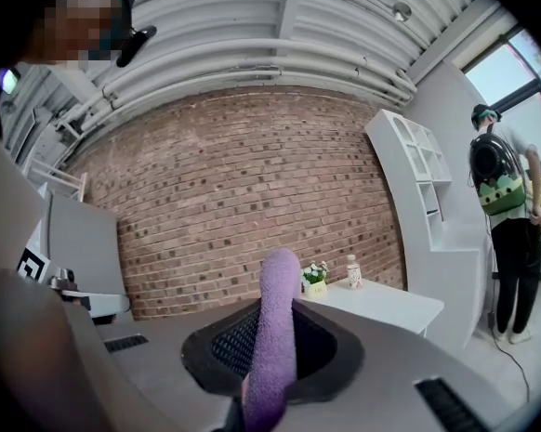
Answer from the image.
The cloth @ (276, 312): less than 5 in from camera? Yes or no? Yes.
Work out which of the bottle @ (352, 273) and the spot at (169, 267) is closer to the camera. It looks like the bottle @ (352, 273) is nearer.
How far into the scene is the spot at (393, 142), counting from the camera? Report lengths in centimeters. 81.4 cm, roughly.
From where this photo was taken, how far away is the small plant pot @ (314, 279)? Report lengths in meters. Roughly 0.662 m.
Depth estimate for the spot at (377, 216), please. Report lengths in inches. I'd say 37.8 in.
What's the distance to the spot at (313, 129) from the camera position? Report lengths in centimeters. It's roughly 104.7 cm from the lens.
